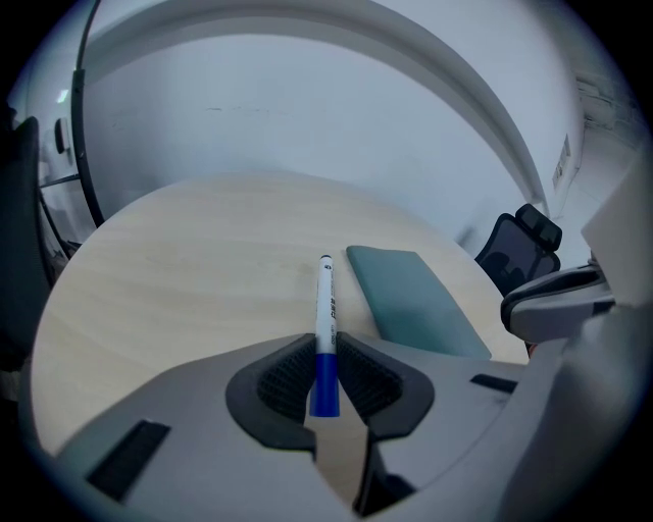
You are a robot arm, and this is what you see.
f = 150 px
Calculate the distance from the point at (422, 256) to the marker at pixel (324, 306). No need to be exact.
27 cm.
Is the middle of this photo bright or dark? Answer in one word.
Bright
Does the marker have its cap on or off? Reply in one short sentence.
The marker has its blue cap on.
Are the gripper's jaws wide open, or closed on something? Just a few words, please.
Closed on a marker
